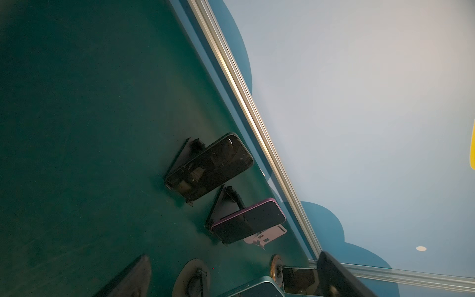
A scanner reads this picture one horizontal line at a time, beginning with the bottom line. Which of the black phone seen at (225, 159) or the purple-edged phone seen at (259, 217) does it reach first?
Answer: The purple-edged phone.
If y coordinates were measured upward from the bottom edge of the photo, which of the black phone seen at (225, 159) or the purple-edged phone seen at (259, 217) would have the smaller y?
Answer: The purple-edged phone.
